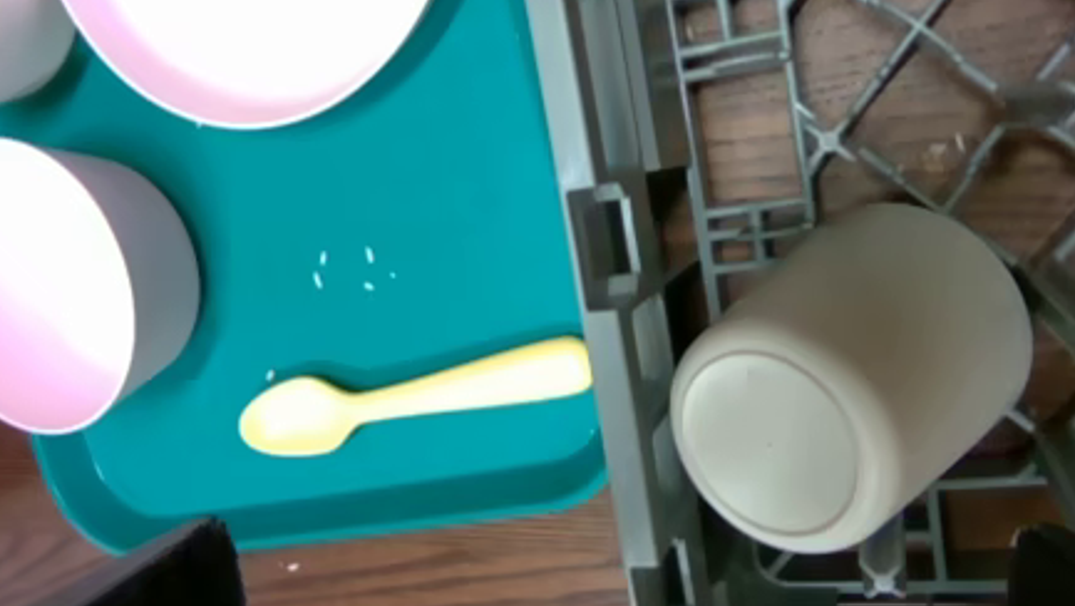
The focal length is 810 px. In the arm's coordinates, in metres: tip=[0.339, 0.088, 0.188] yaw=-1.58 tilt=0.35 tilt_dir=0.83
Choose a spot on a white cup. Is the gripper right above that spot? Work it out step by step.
White cup: at (857, 371)
Going straight down, the gripper lands at: (726, 353)
Error right in the image ≈ 0.027 m
Error up in the image ≈ 0.000 m
Image right, in the arm's axes = (cos(yaw), sin(yaw)) = (cos(-1.58), sin(-1.58)) = (-0.009, -1.000)
Image up, in the arm's axes = (-sin(yaw), cos(yaw)) = (1.000, -0.009)
Move = error right × image right + error up × image up = 0.027 × (-0.009, -1.000) + 0.000 × (1.000, -0.009) = (0.000, -0.027) m
New position = tip + move = (0.339, 0.088) + (0.000, -0.027) = (0.339, 0.061) m
Distance to move = √(0.000² + (-0.027)²) = 0.027 m
Lined up (within 0.02 m)? 0.027 ≥ 0.02, so no
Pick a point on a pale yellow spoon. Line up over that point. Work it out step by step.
Pale yellow spoon: at (306, 416)
Going straight down, the gripper lands at: (726, 353)
Error right in the image ≈ -0.185 m
Error up in the image ≈ -0.073 m
Image right, in the arm's axes = (cos(yaw), sin(yaw)) = (cos(-1.58), sin(-1.58)) = (-0.009, -1.000)
Image up, in the arm's axes = (-sin(yaw), cos(yaw)) = (1.000, -0.009)
Move = error right × image right + error up × image up = -0.185 × (-0.009, -1.000) + (-0.073) × (1.000, -0.009) = (-0.071, 0.186) m
New position = tip + move = (0.339, 0.088) + (-0.071, 0.186) = (0.268, 0.274) m
Distance to move = √((-0.071)² + 0.186²) = 0.199 m
Already lined up (within 0.02 m)? 0.199 ≥ 0.02, so no
